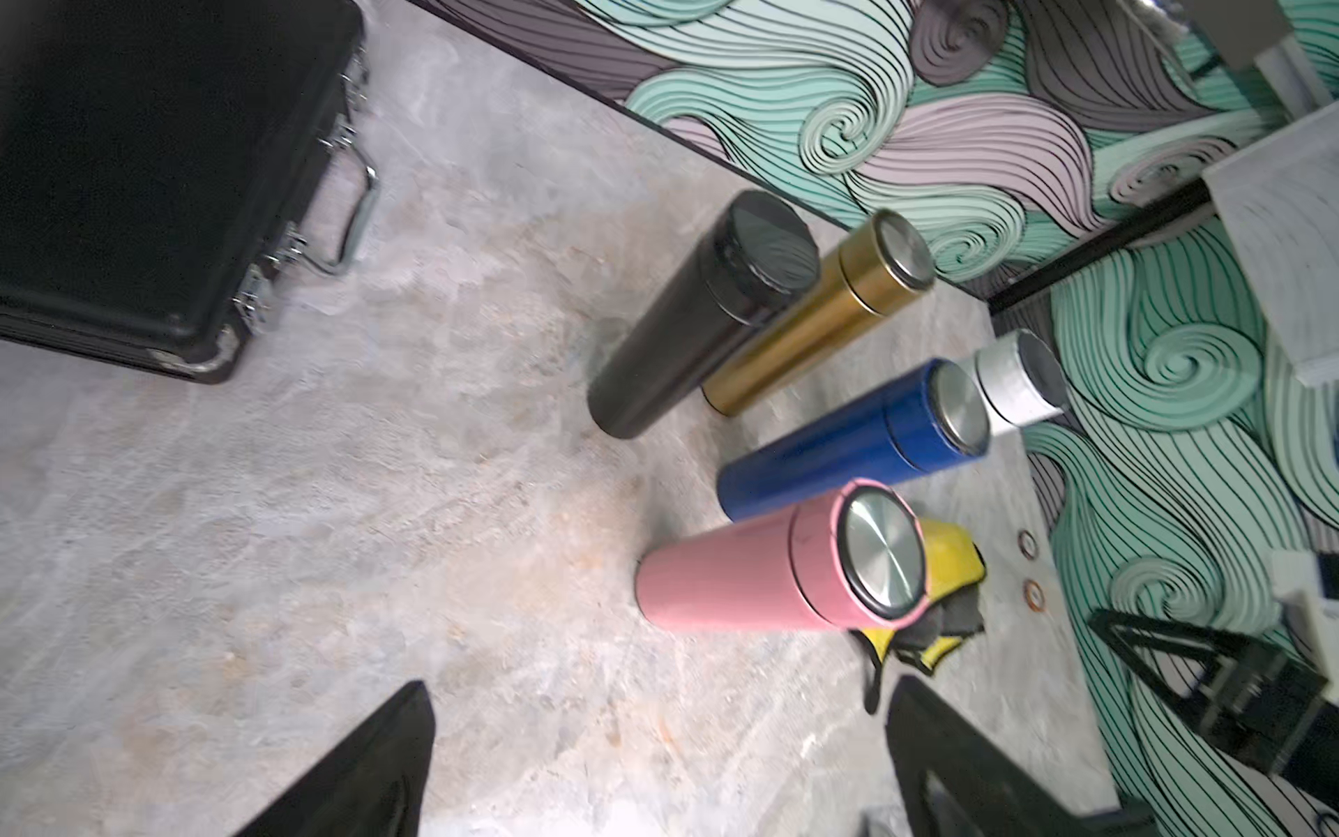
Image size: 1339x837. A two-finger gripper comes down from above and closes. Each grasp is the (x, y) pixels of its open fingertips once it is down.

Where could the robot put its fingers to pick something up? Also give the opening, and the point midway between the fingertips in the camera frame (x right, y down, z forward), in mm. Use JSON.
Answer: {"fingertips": [[693, 218], [793, 331]], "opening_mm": 83, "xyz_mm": [48, -81, 270]}

